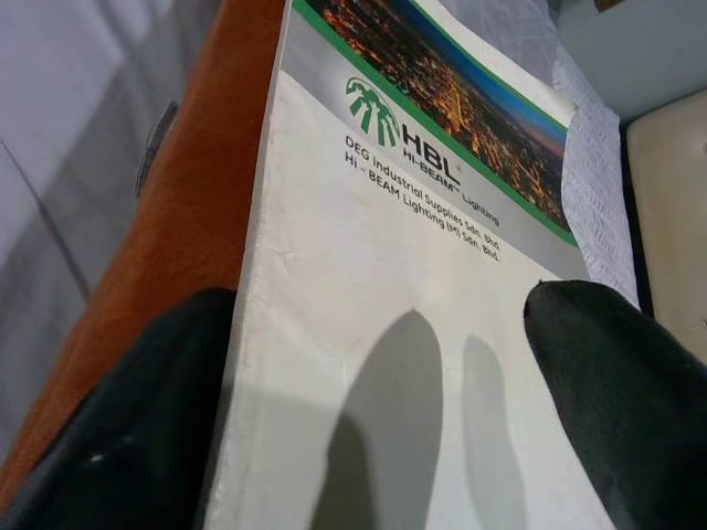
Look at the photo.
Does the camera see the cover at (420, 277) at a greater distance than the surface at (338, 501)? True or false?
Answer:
true
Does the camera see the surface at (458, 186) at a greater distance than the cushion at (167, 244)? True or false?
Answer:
true
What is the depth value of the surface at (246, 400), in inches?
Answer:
2.9
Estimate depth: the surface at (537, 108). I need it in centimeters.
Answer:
25.1
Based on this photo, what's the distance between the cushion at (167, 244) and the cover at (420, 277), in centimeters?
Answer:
7.0
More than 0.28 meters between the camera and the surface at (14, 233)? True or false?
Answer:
false
